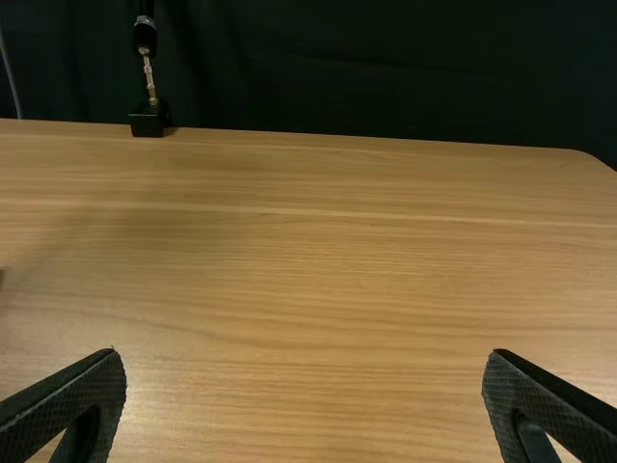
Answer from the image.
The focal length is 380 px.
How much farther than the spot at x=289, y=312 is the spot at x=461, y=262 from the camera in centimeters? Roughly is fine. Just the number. 6
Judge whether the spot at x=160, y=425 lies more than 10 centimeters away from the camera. Yes
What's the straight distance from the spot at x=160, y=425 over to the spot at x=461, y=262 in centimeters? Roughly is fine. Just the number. 29
